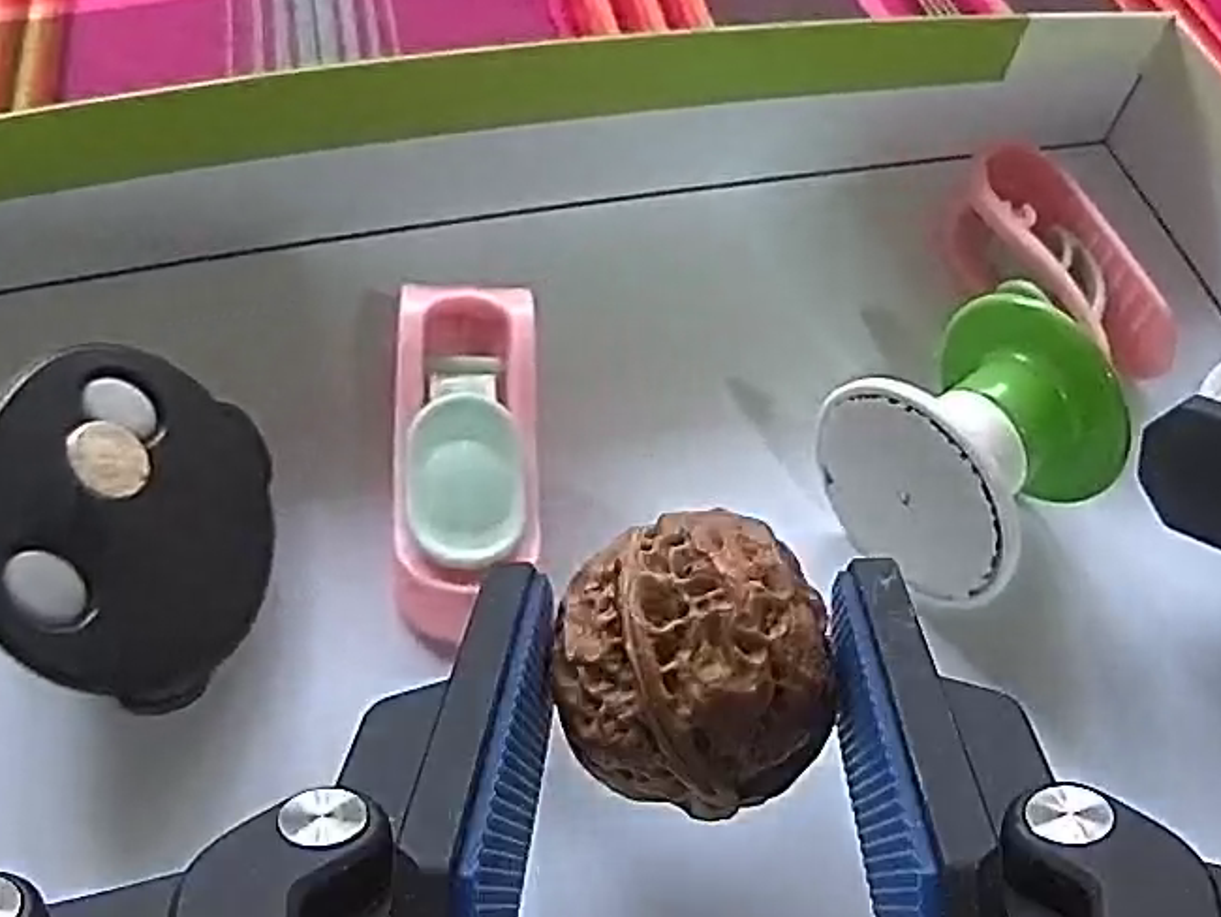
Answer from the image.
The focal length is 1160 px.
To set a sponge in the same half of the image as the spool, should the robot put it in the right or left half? Right.
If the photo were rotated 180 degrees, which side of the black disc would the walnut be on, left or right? Left.
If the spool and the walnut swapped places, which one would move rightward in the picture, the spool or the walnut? The walnut.
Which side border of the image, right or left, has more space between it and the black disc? Right.
